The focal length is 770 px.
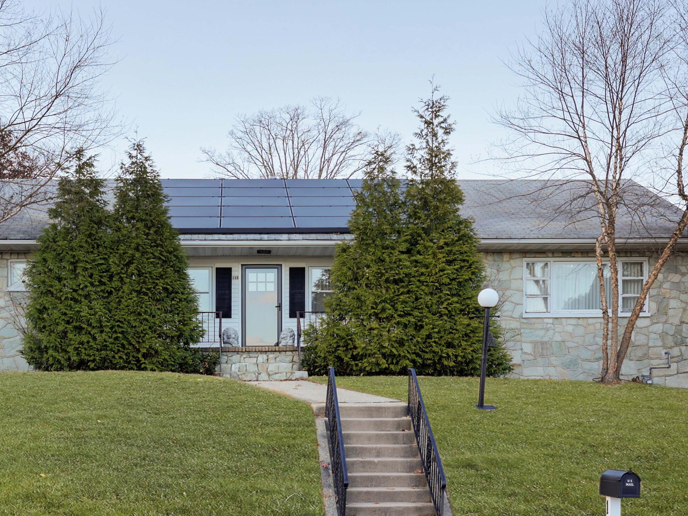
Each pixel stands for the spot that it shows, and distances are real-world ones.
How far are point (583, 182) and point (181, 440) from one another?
39.5 ft

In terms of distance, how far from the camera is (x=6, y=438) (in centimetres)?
892

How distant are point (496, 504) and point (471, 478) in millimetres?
614

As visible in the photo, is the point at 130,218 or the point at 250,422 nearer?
the point at 250,422

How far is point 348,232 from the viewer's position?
1587 cm

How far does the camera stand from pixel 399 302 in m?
14.9

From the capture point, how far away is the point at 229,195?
1844 centimetres

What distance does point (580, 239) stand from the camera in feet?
52.4

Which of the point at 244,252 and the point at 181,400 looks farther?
the point at 244,252

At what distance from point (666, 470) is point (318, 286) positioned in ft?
29.8

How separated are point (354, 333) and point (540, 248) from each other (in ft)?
14.7

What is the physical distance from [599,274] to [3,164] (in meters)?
12.8

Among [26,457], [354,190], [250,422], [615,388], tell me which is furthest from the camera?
[354,190]

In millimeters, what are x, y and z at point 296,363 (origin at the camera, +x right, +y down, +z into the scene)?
(-943, 2061, 15210)

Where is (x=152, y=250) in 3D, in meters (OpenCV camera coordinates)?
(-3.66, -0.15, 14.51)

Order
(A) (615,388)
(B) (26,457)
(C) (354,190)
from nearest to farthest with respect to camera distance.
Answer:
(B) (26,457) < (A) (615,388) < (C) (354,190)

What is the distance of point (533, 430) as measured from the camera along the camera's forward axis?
33.9 ft

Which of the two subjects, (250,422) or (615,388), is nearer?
(250,422)

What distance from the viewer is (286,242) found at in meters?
15.7

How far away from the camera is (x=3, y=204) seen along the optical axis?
15.7 m

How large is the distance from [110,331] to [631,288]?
10.7 m

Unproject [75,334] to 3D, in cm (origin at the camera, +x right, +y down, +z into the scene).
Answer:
(-502, 144, 1415)

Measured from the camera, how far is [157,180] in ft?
48.7
